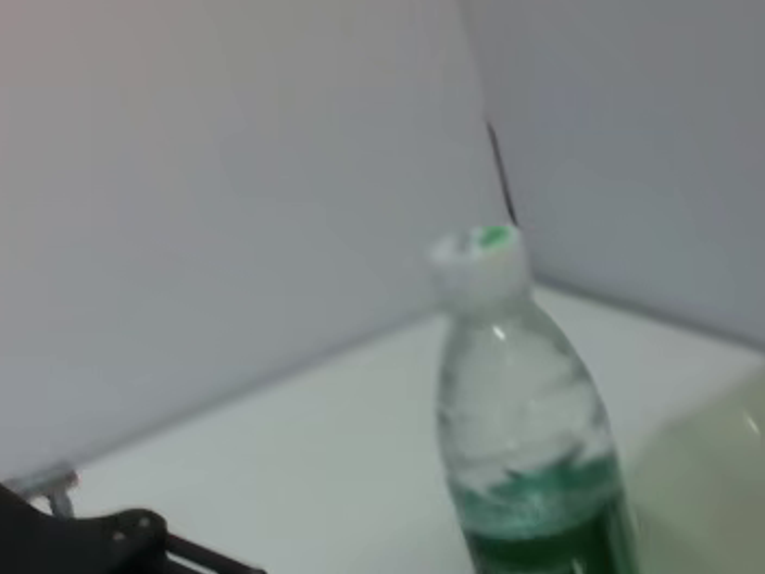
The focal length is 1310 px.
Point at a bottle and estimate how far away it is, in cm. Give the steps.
Position in the image: (529, 453)
Edge pixels: (450, 492), (614, 451)
Apparent span = √((614 - 450)² + (492 - 451)²) = 169 px
Real span ≈ 5.7 cm
Distance from the camera = focal length · real span / apparent span = 1310 · 5.7 / 169 = 44.2 cm
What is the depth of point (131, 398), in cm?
84.6
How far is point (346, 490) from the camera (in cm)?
70.5
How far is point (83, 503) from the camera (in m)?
0.786
